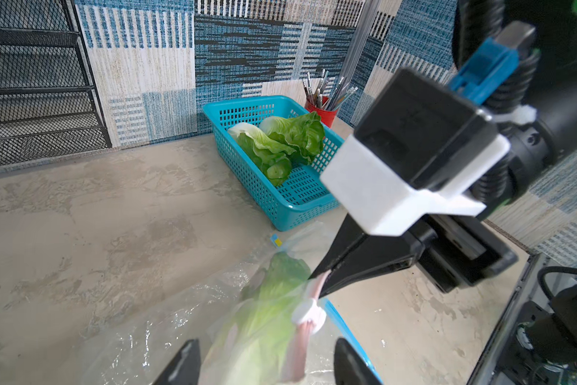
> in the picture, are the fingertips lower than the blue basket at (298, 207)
Yes.
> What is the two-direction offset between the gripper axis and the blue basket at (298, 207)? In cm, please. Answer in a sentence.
Aligning the claw with the blue basket at (298, 207) in the end effector's frame takes 5.1 cm to the right and 8.4 cm down.
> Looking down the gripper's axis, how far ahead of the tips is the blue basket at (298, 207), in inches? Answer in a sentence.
Ignoring sideways offset, the blue basket at (298, 207) is ahead of the fingertips along the gripper's pointing direction by 11.4 in.
